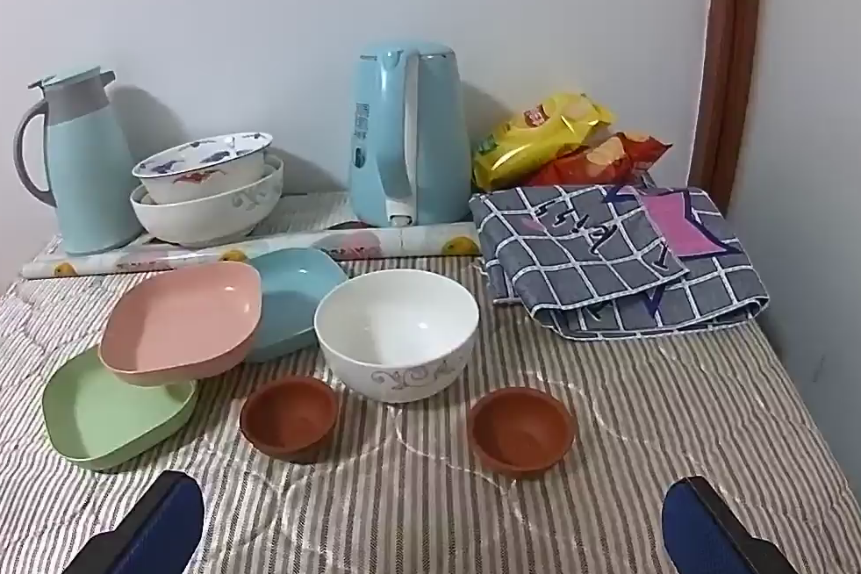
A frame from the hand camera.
| the light blue kettle at <411, 158> real width | 12.5 cm. |
| proximity winner the white bowl at <396, 336> vs the light blue kettle at <411, 158> | The white bowl. |
| the green plate z-depth | 39.5 cm. |
